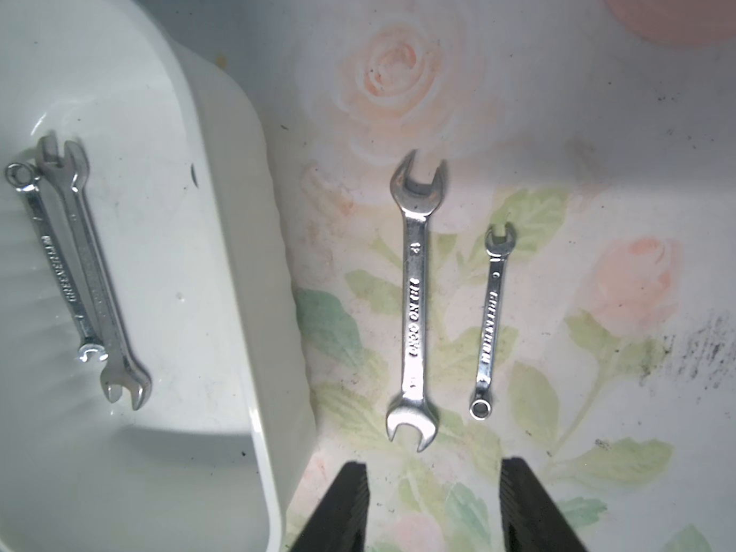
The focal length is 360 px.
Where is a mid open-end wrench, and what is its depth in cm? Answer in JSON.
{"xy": [417, 197], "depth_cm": 17.8}
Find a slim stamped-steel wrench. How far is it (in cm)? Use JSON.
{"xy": [21, 173], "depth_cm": 20.0}
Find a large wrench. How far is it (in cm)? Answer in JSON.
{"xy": [64, 166], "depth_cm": 20.3}
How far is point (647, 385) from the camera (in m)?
0.188
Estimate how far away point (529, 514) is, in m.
0.073
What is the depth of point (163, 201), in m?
0.201
